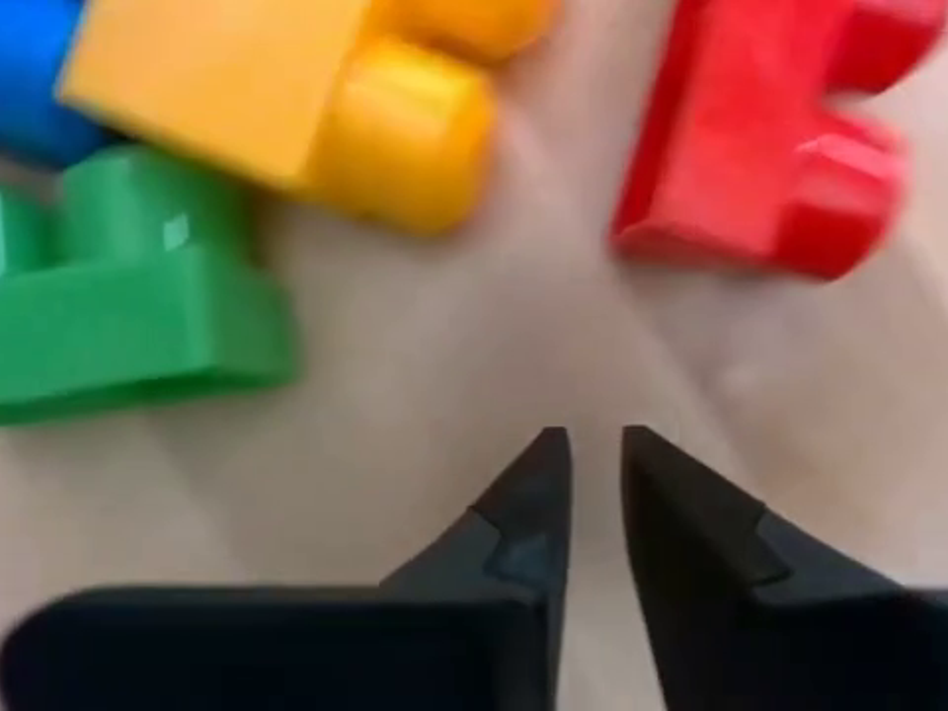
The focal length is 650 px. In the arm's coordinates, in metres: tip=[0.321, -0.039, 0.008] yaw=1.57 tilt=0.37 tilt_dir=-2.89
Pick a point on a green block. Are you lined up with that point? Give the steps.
Green block: pixel (83, 297)
Where the gripper would land: (597, 453)
Offset right in the picture ≈ -0.074 m
Offset up in the picture ≈ 0.027 m
Picture right, in the arm's axes = (cos(yaw), sin(yaw)) = (cos(1.57), sin(1.57)) = (0.001, 1.000)
Picture up, in the arm's axes = (-sin(yaw), cos(yaw)) = (-1.000, 0.001)
Move = offset right · picture right + offset up · picture up = -0.074 · (0.001, 1.000) + 0.027 · (-1.000, 0.001) = (-0.027, -0.074) m
Goal = tip + move = (0.321, -0.039) + (-0.027, -0.074) = (0.294, -0.113) m
Distance to move = √((-0.027)² + (-0.074)²) = 0.079 m
Lined up (within 0.02 m)? 0.079 ≥ 0.02, so no
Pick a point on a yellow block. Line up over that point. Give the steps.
Yellow block: pixel (281, 79)
Where the gripper would land: (597, 453)
Offset right in the picture ≈ -0.044 m
Offset up in the picture ≈ 0.058 m
Picture right, in the arm's axes = (cos(yaw), sin(yaw)) = (cos(1.57), sin(1.57)) = (0.001, 1.000)
Picture up, in the arm's axes = (-sin(yaw), cos(yaw)) = (-1.000, 0.001)
Move = offset right · picture right + offset up · picture up = -0.044 · (0.001, 1.000) + 0.058 · (-1.000, 0.001) = (-0.058, -0.044) m
Goal = tip + move = (0.321, -0.039) + (-0.058, -0.044) = (0.263, -0.083) m
Distance to move = √((-0.058)² + (-0.044)²) = 0.073 m
Lined up before moving (within 0.02 m)? 0.073 ≥ 0.02, so no
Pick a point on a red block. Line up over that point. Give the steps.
Red block: pixel (773, 129)
Where the gripper would land: (597, 453)
Offset right in the picture ≈ 0.025 m
Offset up in the picture ≈ 0.050 m
Picture right, in the arm's axes = (cos(yaw), sin(yaw)) = (cos(1.57), sin(1.57)) = (0.001, 1.000)
Picture up, in the arm's axes = (-sin(yaw), cos(yaw)) = (-1.000, 0.001)
Move = offset right · picture right + offset up · picture up = 0.025 · (0.001, 1.000) + 0.050 · (-1.000, 0.001) = (-0.050, 0.025) m
Goal = tip + move = (0.321, -0.039) + (-0.050, 0.025) = (0.271, -0.014) m
Distance to move = √((-0.050)² + 0.025²) = 0.056 m
Lined up before moving (within 0.02 m)? 0.056 ≥ 0.02, so no
